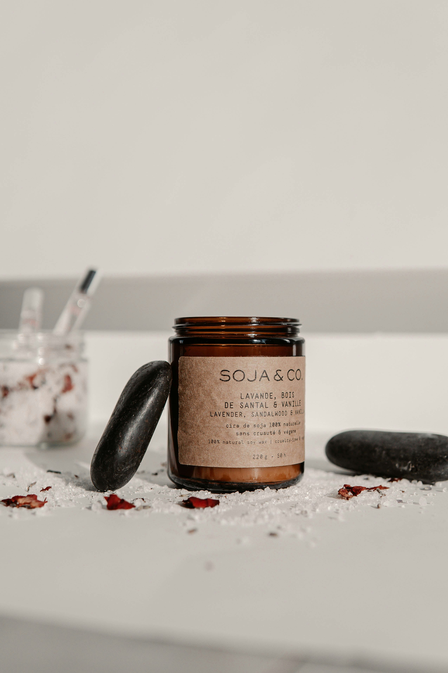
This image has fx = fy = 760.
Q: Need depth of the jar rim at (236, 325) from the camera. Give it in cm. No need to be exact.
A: About 41 cm
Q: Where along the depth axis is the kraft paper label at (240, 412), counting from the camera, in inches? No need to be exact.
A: About 16 in
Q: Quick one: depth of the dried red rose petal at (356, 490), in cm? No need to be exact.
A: About 42 cm
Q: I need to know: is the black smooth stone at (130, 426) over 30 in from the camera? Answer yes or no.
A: No
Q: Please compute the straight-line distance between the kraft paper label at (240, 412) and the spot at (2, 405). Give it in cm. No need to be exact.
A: About 23 cm
